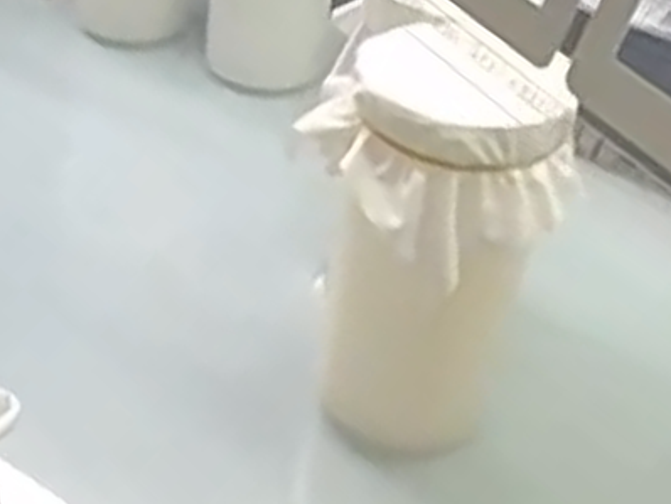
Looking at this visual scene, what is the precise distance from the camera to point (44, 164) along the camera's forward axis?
104.7 cm

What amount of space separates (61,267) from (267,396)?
12.56 inches

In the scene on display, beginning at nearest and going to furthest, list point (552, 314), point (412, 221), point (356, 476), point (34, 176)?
point (412, 221)
point (552, 314)
point (356, 476)
point (34, 176)

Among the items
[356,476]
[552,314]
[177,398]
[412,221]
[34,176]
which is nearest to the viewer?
[412,221]

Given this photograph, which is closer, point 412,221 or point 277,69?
point 412,221

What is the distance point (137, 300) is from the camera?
1188 millimetres

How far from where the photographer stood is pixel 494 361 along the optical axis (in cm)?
77.1

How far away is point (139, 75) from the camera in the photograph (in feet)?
3.582

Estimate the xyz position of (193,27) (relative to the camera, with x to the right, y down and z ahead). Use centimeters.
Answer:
(-12.6, -19.9, 112.2)

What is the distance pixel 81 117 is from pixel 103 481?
43.0cm

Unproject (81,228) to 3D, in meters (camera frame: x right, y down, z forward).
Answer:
(-0.219, -0.020, 1.091)

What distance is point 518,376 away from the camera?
0.774 m

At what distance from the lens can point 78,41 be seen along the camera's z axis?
1072 millimetres

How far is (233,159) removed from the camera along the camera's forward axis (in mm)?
1148

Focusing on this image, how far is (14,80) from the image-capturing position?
3.366 feet

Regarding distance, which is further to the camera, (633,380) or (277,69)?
(277,69)

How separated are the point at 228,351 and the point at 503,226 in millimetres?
703

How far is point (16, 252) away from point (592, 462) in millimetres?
512

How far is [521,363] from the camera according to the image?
30.30 inches

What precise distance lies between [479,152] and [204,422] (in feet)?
2.515

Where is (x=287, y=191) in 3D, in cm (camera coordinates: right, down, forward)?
(-4.5, -5.7, 120.4)

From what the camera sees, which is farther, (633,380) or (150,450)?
(150,450)

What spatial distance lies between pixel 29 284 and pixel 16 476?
0.265m
